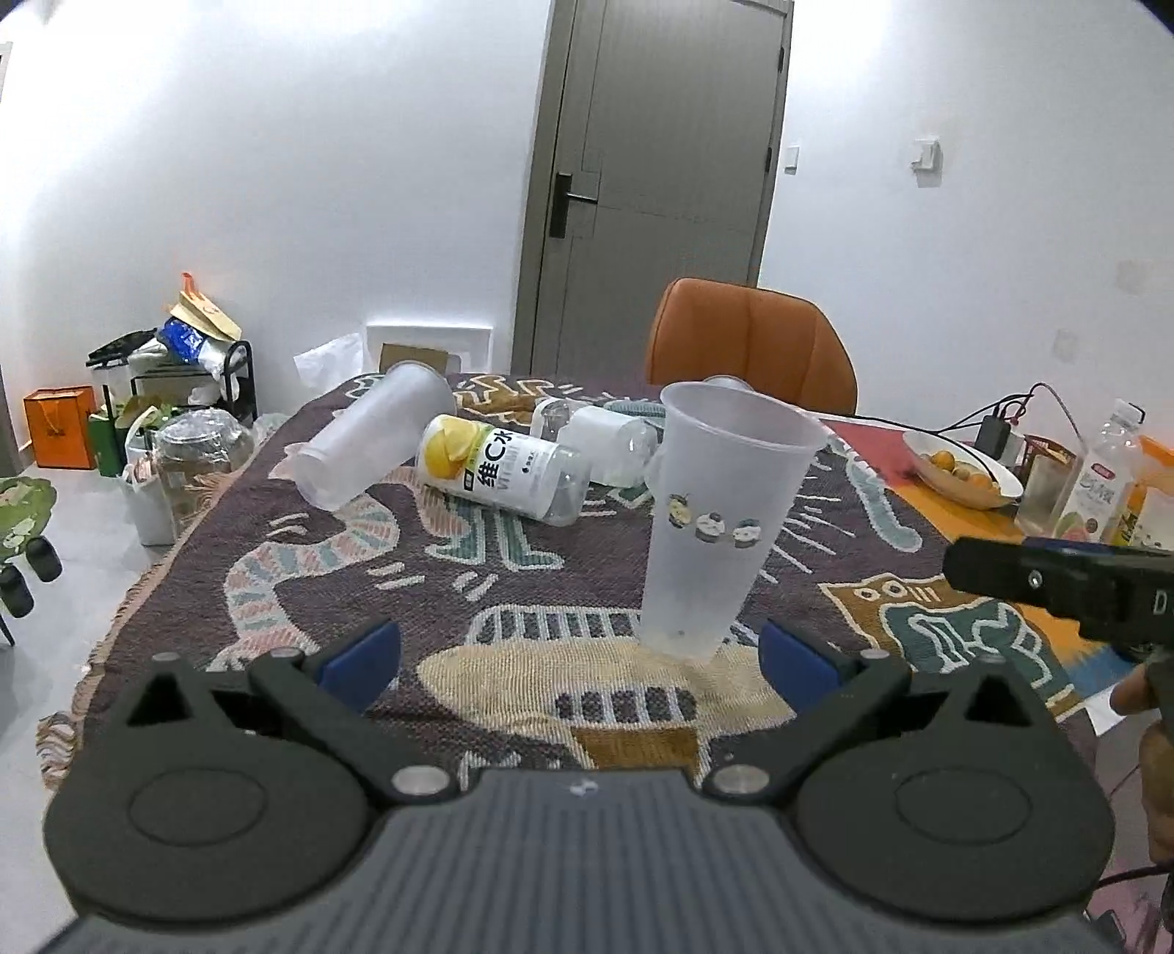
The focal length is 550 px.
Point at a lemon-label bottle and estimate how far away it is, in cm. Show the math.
Pixel: (491, 465)
Endpoints: (420, 443), (585, 493)
Size in the image = √((585 − 420)² + (493 − 443)²) = 172 px
Actual size ≈ 13.1 cm
Depth = focal length × actual size ÷ size in the image = 550 × 13.1 ÷ 172 = 41.9 cm
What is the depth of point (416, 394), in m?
0.444
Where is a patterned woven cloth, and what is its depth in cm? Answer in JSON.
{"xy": [527, 667], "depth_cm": 28.8}
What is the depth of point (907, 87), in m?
0.931
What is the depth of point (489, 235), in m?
1.672
